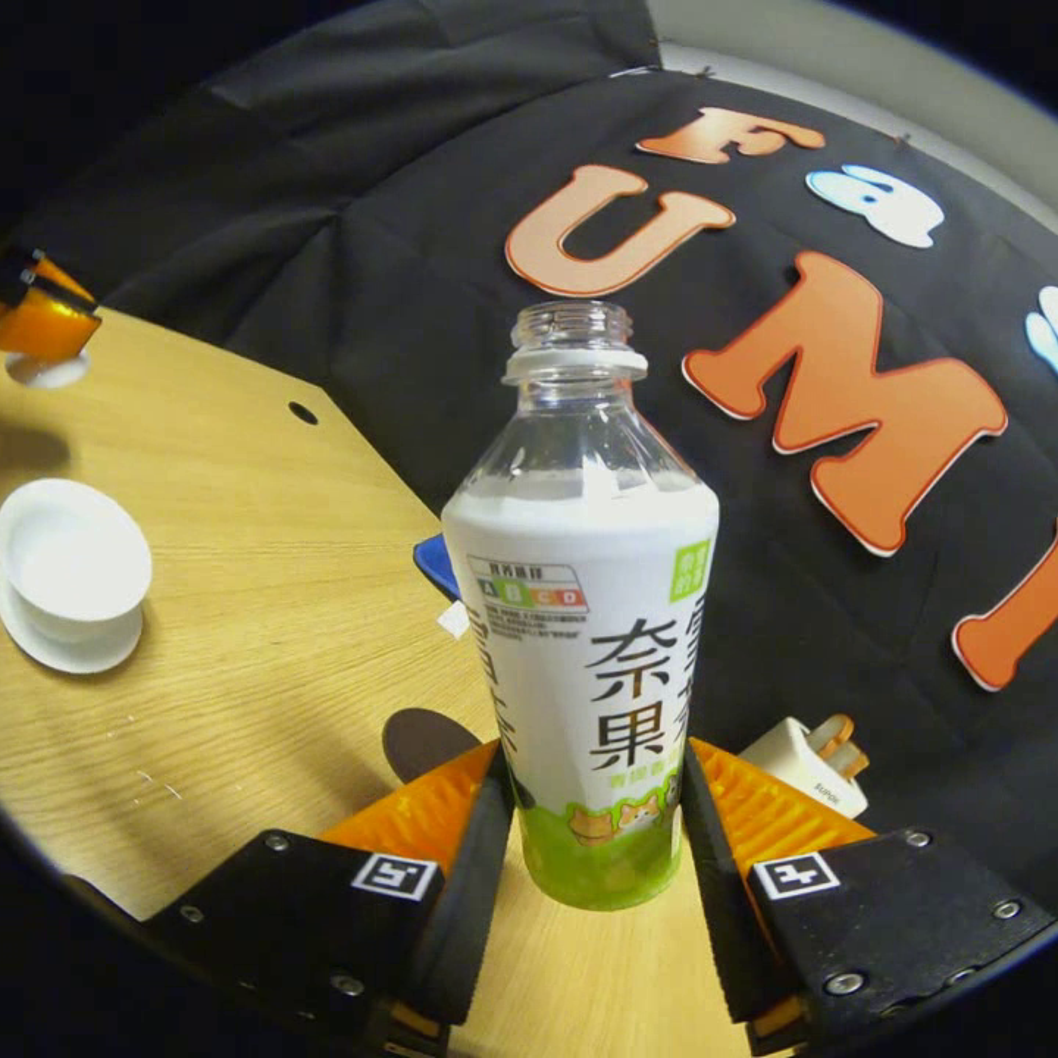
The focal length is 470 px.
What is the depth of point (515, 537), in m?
0.08
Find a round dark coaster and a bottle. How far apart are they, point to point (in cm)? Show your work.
Round dark coaster: at (428, 736), depth ≈ 28.9 cm
Bottle: at (584, 509), depth ≈ 8.1 cm
Gap across the image ≈ 19.5 cm
Depth gap = 28.9 - 8.1 = 20.8 cm
Total distance = √(gap across the image² + depth gap²) = √(19.5² + 20.8²) = 28.5 cm
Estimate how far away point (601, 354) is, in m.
0.09
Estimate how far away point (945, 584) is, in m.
0.47
